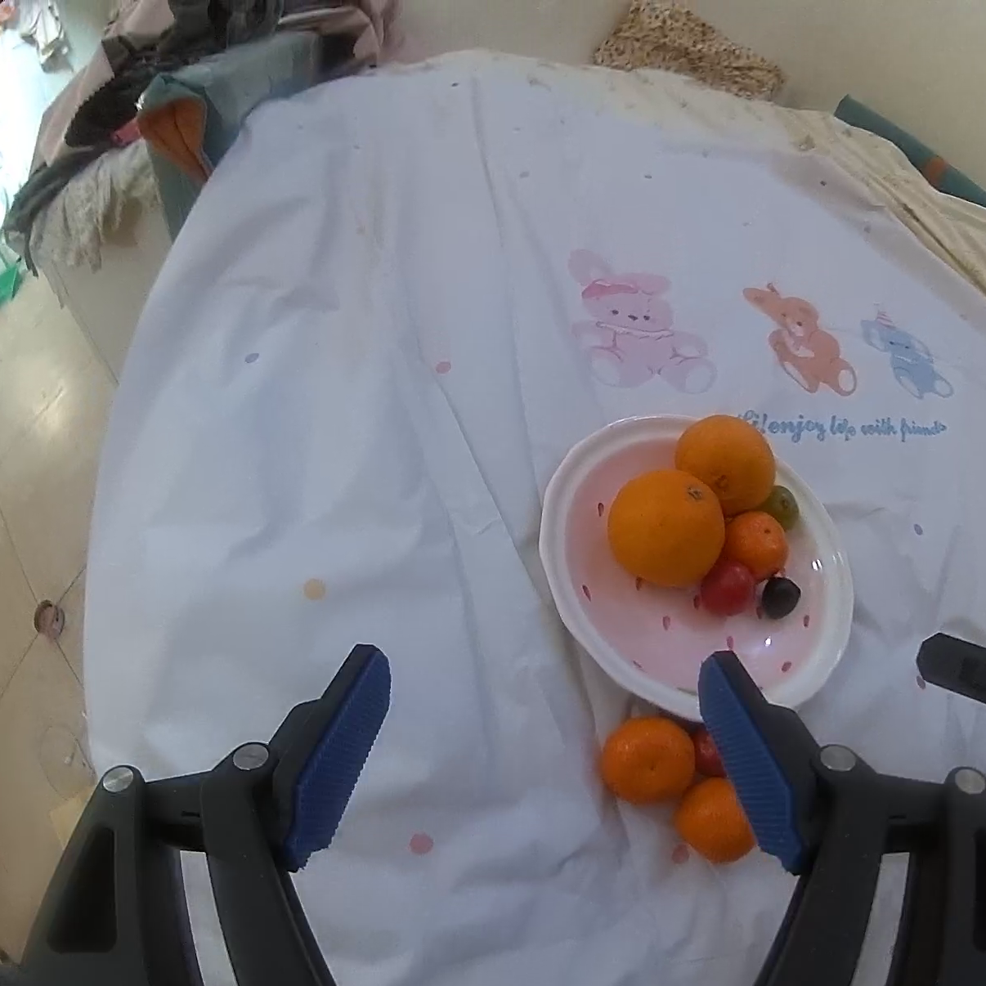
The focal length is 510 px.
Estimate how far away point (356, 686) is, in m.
0.095
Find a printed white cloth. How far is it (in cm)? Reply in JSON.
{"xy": [428, 275], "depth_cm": 34.7}
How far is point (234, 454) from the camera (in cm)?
24.2
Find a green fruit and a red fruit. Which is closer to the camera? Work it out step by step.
Green fruit: pixel (782, 507), depth ≈ 28.5 cm
Red fruit: pixel (728, 588), depth ≈ 25.7 cm
Comparison: 25.7 < 28.5
Closer to the camera: red fruit
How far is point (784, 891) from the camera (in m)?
0.185
